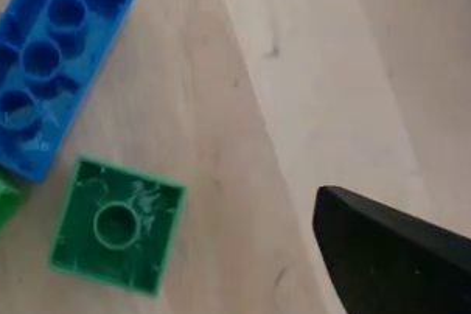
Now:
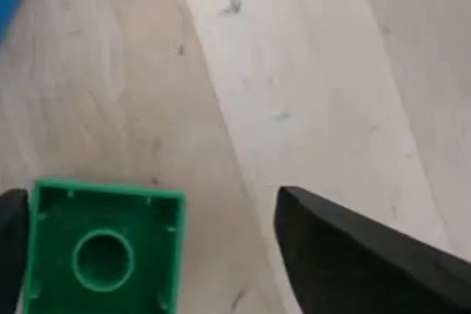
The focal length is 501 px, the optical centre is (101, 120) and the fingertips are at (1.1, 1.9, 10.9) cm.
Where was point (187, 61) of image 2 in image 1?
[239, 91]
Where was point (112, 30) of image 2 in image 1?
[183, 66]
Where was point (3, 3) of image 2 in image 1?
[111, 43]
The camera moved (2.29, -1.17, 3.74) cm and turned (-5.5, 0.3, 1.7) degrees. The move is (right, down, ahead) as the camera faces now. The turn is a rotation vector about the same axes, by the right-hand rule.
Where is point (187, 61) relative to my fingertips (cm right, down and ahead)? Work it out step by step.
In image 1: (239, 91)
Lens distortion: small
With the camera's turn undone = (239, 91) rotated by (5.5, -0.3, -1.7) degrees = (236, 38)
Parallax in x = 236 − 187 = 49 px
Pixels from centre = 236 − 101 = 135 px
Depth = (focal length × move right − pixels from centre × move ahead) ÷ parallax = (501 × 2.29 − 135 × 3.74) ÷ 49 = (1147.29 − 504.9) ÷ 49 = 642.39 ÷ 49 = 13.1 cm
Right of the camera = (x − centre x) × depth ÷ focal length = (187 − 101) × 13.1 ÷ 501 = 2.2 cm
Down from the camera = (y − centre y) × depth ÷ focal length = (61 − 120) × 13.1 ÷ 501 = -1.5 cm
Offset = (right, down, depth) − fingertips = (2.2, -1.5, 13.1) − (1.1, 1.9, 10.9) = (1.1, -3.4, 2.2) cm
Between the fingers? no
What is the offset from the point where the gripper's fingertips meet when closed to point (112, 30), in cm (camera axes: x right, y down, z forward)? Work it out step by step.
In image 1: (183, 66)
Lens distortion: small
With the camera's turn undone = (183, 66) rotated by (5.5, -0.3, -1.7) degrees = (179, 14)
Parallax in x = 179 − 112 = 67 px
Pixels from centre = 179 − 101 = 78 px
Depth = (focal length × move right − pixels from centre × move ahead) ÷ parallax = (501 × 2.29 − 78 × 3.74) ÷ 67 = (1147.29 − 291.72) ÷ 67 = 855.57 ÷ 67 = 12.8 cm
Right of the camera = (x − centre x) × depth ÷ focal length = (112 − 101) × 12.8 ÷ 501 = 0.3 cm
Down from the camera = (y − centre y) × depth ÷ focal length = (30 − 120) × 12.8 ÷ 501 = -2.3 cm
Offset = (right, down, depth) − fingertips = (0.3, -2.3, 12.8) − (1.1, 1.9, 10.9) = (-0.8, -4.2, 1.9) cm
Between the fingers? no
